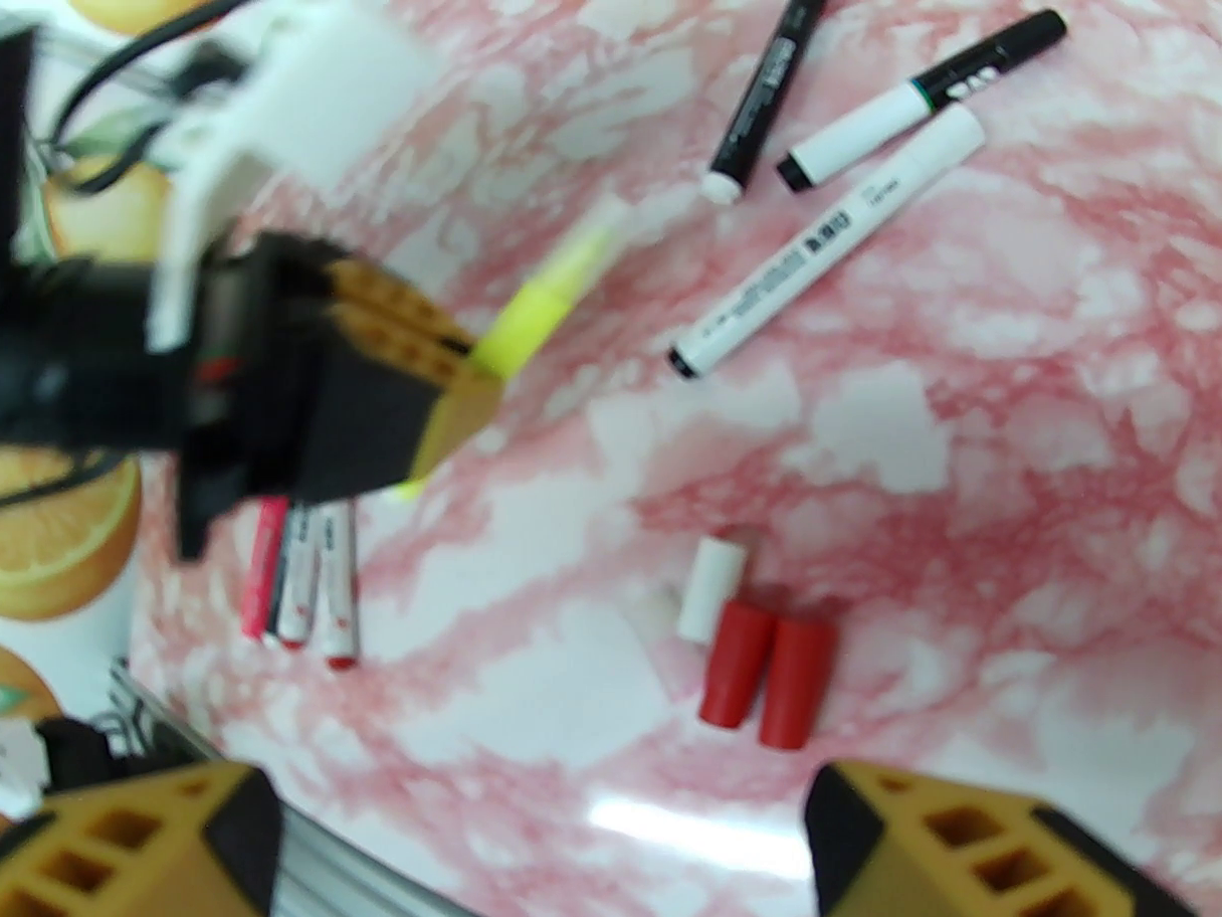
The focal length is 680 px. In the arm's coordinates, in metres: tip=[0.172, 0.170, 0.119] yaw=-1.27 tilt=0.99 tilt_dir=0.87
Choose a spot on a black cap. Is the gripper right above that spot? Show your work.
Black cap: at (902, 109)
Where the gripper would land: (795, 745)
Error right in the image: about 0.077 m
Error up in the image: about 0.195 m
Image right, in the arm's axes = (cos(yaw), sin(yaw)) = (cos(-1.27), sin(-1.27)) = (0.296, -0.955)
Image up, in the arm's axes = (-sin(yaw), cos(yaw)) = (0.955, 0.296)
Move = error right * image right + error up * image up = 0.077 * (0.296, -0.955) + 0.195 * (0.955, 0.296) = (0.209, -0.016) m
Goal = tip + move = (0.172, 0.170) + (0.209, -0.016) = (0.381, 0.154) m
Length of the move = sqrt(0.209^2 + (-0.016)^2) = 0.210 m
Lined up (within 0.02 m)? 0.210 >= 0.02, so no
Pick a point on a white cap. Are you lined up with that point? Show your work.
White cap: at (710, 587)
Where the gripper would land: (795, 745)
Error right in the image: about -0.024 m
Error up in the image: about 0.049 m
Image right, in the arm's axes = (cos(yaw), sin(yaw)) = (cos(-1.27), sin(-1.27)) = (0.296, -0.955)
Image up, in the arm's axes = (-sin(yaw), cos(yaw)) = (0.955, 0.296)
Move = error right * image right + error up * image up = -0.024 * (0.296, -0.955) + 0.049 * (0.955, 0.296) = (0.040, 0.037) m
Goal = tip + move = (0.172, 0.170) + (0.040, 0.037) = (0.212, 0.207) m
Length of the move = sqrt(0.040^2 + 0.037^2) = 0.054 m
Lined up (within 0.02 m)? 0.054 >= 0.02, so no
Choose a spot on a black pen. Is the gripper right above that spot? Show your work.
Black pen: at (758, 96)
Where the gripper would land: (795, 745)
Error right in the image: about 0.026 m, after correcting for the viewing angle (in raw pixels, the point is left of the landing spot)
Error up in the image: about 0.225 m
Image right, in the arm's axes = (cos(yaw), sin(yaw)) = (cos(-1.27), sin(-1.27)) = (0.296, -0.955)
Image up, in the arm's axes = (-sin(yaw), cos(yaw)) = (0.955, 0.296)
Move = error right * image right + error up * image up = 0.026 * (0.296, -0.955) + 0.225 * (0.955, 0.296) = (0.223, 0.042) m
Goal = tip + move = (0.172, 0.170) + (0.223, 0.042) = (0.395, 0.212) m
Length of the move = sqrt(0.223^2 + 0.042^2) = 0.227 m
Lined up (within 0.02 m)? 0.227 >= 0.02, so no
